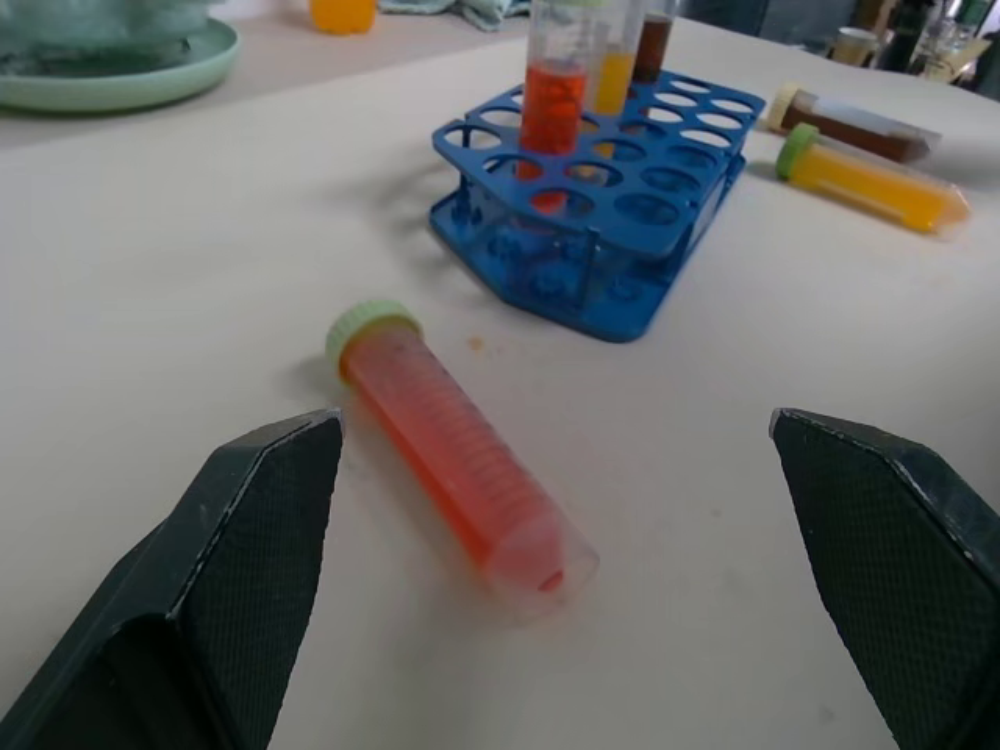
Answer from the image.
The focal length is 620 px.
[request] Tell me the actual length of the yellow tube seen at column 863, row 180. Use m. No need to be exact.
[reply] 0.11
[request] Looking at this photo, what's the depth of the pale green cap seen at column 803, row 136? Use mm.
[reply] 392
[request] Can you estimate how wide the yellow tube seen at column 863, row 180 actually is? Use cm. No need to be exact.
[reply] 3
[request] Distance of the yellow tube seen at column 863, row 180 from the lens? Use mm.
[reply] 382
